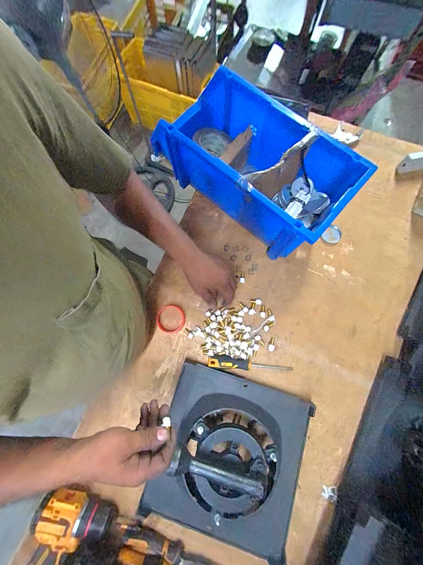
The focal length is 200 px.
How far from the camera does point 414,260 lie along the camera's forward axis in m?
0.525

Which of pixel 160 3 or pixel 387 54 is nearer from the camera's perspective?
pixel 387 54

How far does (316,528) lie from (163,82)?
208.4cm

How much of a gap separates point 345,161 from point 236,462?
0.614 meters

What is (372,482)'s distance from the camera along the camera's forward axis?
0.393m

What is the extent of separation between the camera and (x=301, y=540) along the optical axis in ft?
1.314

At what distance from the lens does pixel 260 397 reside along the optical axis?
44.3 centimetres

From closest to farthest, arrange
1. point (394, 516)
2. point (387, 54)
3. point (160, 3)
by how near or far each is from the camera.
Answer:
1. point (394, 516)
2. point (387, 54)
3. point (160, 3)

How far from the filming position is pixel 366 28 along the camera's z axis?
3.500 ft

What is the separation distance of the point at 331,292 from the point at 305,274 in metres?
0.080

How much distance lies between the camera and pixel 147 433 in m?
0.280

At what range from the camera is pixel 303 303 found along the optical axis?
50.8 cm

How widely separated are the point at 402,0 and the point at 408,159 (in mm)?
992

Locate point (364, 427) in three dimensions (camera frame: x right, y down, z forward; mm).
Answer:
(342, 324, 446)

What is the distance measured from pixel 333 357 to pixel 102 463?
48.8cm

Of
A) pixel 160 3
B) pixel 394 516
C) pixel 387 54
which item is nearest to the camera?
pixel 394 516

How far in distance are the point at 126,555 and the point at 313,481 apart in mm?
401

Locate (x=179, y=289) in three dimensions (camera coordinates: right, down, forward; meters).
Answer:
(-0.082, 0.019, 0.513)

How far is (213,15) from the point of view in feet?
3.888

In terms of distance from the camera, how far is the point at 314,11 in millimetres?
1240

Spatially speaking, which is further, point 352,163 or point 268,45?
point 268,45

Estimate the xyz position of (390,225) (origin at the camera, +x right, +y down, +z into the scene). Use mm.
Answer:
(490, -156, 547)

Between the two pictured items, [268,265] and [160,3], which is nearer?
[268,265]
